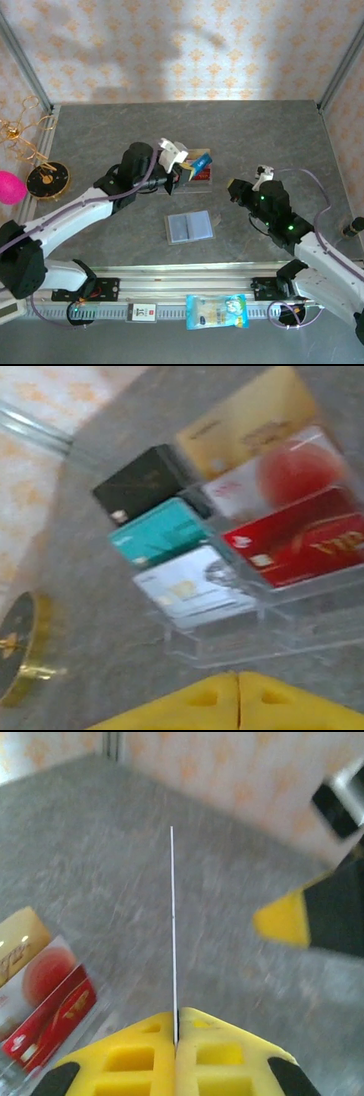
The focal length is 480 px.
- shallower of the surface at 200,665 and the surface at 285,605: surface at 285,605
- which farther the surface at 297,721 or the surface at 185,643: surface at 185,643
- far object the surface at 236,633 vs the surface at 124,647: surface at 124,647
- sensor-to-surface at 39,567 distance (cm): 77.9
- real distance the surface at 39,567 to the surface at 185,643 (cm): 43.7
- line length the surface at 285,605 to the surface at 236,633 (cm): 5.4
